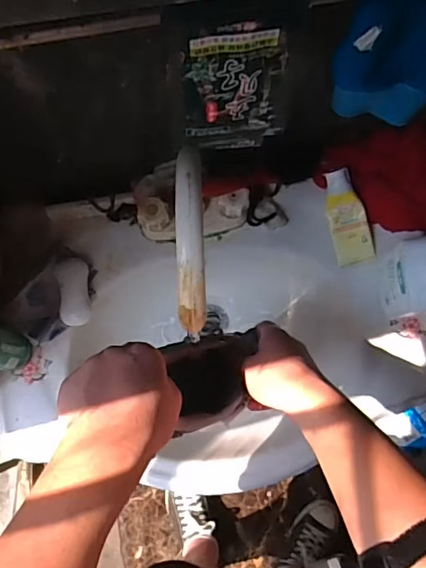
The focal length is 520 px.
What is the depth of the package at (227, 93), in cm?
35.8
